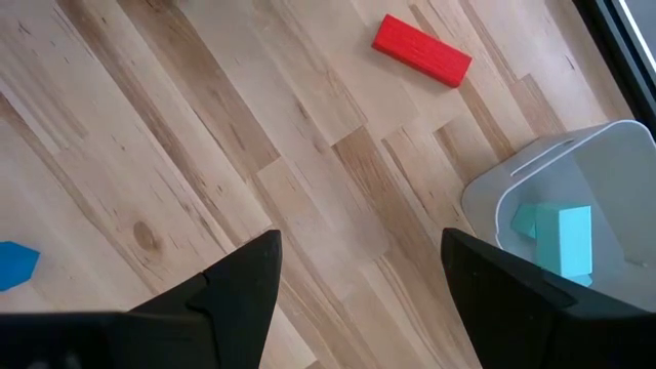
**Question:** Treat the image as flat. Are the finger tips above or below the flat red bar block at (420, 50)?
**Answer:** below

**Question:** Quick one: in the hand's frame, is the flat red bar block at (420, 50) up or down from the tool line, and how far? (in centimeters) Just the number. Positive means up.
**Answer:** 6.4

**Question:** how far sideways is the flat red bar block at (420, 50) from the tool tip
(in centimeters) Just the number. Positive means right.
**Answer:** 6.8

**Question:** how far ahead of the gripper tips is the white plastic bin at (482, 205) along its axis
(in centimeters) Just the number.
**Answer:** 16.3

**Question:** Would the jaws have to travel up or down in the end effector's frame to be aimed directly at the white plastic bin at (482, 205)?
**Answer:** down

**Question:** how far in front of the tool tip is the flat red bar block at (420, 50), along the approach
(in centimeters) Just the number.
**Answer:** 23.3

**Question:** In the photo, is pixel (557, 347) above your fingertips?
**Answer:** no

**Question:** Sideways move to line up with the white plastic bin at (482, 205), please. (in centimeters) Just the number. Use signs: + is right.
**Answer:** 11.5

